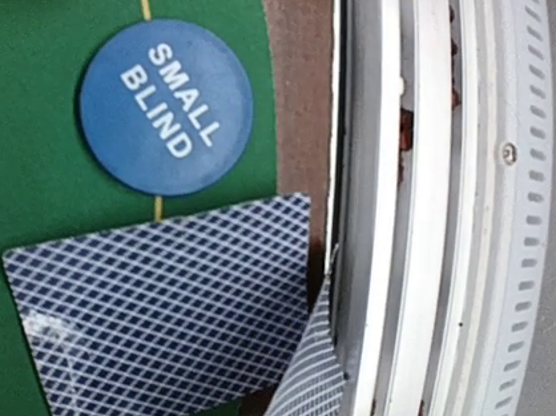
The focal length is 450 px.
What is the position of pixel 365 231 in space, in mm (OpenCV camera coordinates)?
(31, 8, 158)

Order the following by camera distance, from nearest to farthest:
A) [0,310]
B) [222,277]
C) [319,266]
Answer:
[0,310], [222,277], [319,266]

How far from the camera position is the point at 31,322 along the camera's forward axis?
0.100m

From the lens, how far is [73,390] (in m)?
0.106

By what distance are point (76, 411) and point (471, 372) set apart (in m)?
0.172

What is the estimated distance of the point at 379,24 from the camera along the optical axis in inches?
6.08

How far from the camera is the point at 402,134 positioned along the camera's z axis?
16.6 centimetres

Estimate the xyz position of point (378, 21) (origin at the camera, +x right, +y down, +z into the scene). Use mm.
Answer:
(38, -69, 154)

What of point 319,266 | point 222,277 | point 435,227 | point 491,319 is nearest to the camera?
point 222,277

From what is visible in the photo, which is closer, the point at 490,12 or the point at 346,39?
the point at 346,39

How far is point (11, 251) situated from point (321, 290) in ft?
0.303

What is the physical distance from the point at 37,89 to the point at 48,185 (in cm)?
2.5

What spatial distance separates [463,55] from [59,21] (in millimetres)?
157

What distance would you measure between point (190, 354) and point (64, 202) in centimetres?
5.5

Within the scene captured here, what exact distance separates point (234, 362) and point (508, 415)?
18.4 centimetres

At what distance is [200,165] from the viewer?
119mm

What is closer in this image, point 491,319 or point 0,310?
point 0,310

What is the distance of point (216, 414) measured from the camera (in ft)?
0.425

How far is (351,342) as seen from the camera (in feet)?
0.526

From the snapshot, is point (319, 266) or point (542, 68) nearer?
point (319, 266)

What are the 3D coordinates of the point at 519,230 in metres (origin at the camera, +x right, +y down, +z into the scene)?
(0.119, 0.009, 0.198)

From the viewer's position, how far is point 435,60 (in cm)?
16.7

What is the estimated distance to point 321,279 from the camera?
149mm
